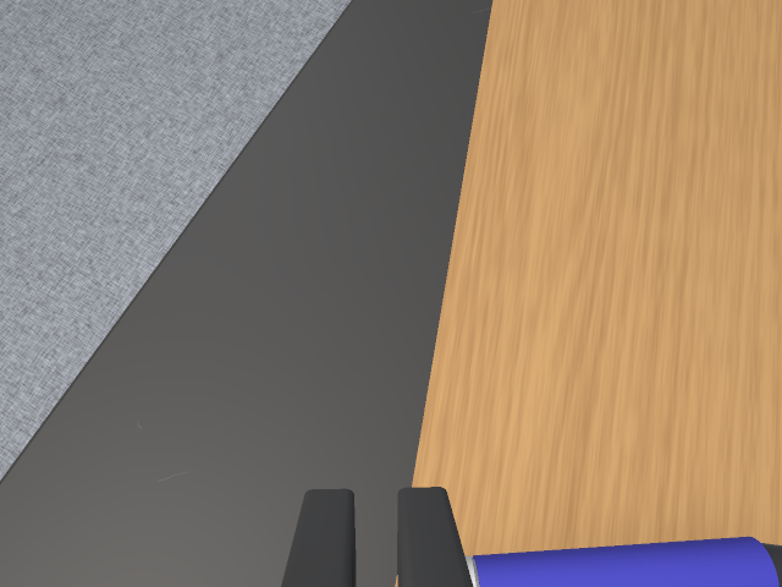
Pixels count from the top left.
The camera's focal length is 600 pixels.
jaw tips to the marker at column 637, row 565 forward along the tool axis: 1.2 inches
side offset from the jaws to the marker at column 637, row 565: right: 2.9 inches
the spot at pixel column 181, row 565 lateral position vs fingertips: left: 2.4 inches
the spot at pixel column 181, row 565 approach depth from the jaw tips: 1.9 inches
measured fingertip distance to the spot at pixel column 152, row 420: 4.3 inches
the spot at pixel column 452, row 95 observed depth: 8.8 inches
